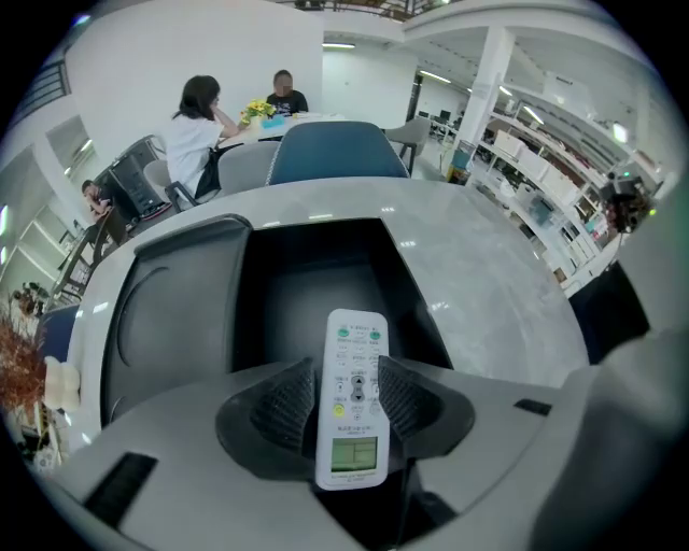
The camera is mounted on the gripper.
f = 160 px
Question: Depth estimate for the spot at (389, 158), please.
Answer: about 41.2 cm

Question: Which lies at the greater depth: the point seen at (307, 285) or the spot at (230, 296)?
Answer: the point seen at (307, 285)

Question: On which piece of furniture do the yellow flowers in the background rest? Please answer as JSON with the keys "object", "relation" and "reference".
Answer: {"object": "yellow flowers", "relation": "on", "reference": "table"}

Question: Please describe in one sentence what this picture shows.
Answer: A wide-angle view from a gripper shows a white remote control held between two dark jaws above a table bearing a black container, with people seated in a bright indoor space in the background.

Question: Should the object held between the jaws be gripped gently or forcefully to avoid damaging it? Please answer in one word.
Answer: Gently

